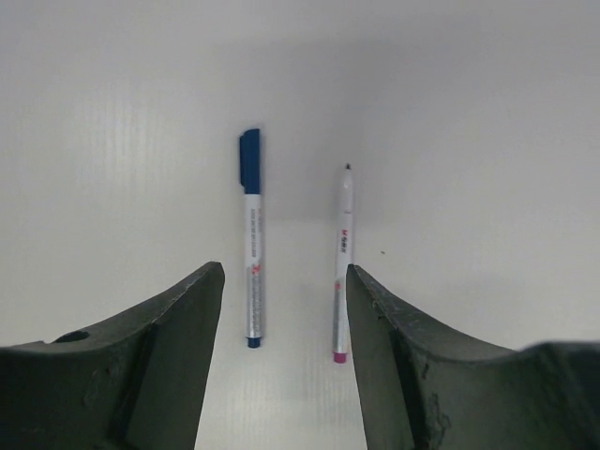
### Which side of the blue cap located at [250, 138], left or right in the camera view, faces away from the white pen located at [344, 255]? Answer in JSON.
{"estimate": "left"}

### In the camera view, does sliding the white pen located at [344, 255] toward the blue cap located at [250, 138] mean moving it left or right? Answer in JSON.
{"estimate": "left"}

